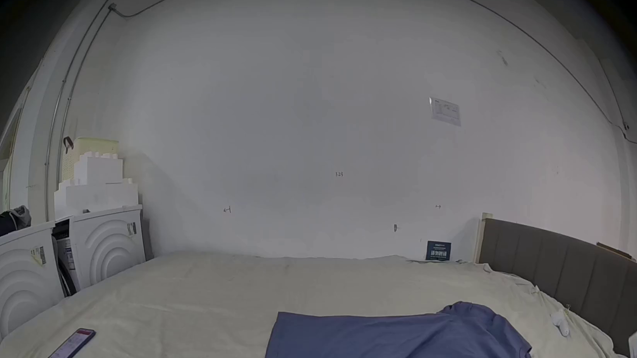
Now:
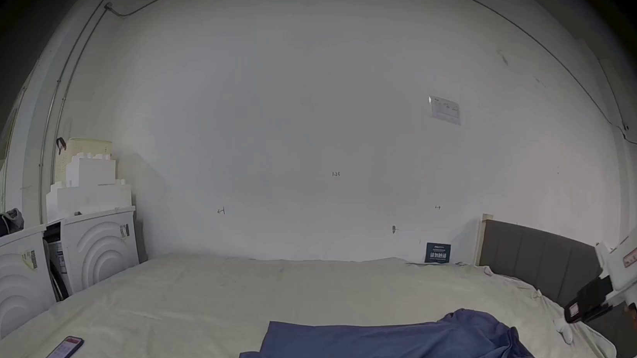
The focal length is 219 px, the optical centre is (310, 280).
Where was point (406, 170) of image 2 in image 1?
[407, 170]
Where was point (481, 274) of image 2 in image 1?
[480, 271]
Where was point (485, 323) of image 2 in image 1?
[483, 315]
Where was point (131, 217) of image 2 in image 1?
[138, 216]
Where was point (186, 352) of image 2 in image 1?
[199, 340]
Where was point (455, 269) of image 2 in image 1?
[455, 266]
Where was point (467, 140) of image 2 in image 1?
[466, 140]
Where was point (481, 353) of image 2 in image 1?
[478, 343]
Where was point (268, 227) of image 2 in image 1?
[274, 225]
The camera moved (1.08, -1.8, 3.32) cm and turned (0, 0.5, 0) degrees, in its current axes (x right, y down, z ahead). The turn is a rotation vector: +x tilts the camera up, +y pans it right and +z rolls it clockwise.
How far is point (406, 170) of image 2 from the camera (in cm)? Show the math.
Match in image 1: (407, 170)
Lens distortion: too large to triangulate
Estimated depth ~ 104.3 cm
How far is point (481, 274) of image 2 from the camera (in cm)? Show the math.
Match in image 1: (480, 271)
Lens distortion: too large to triangulate
Estimated depth ~ 89.0 cm
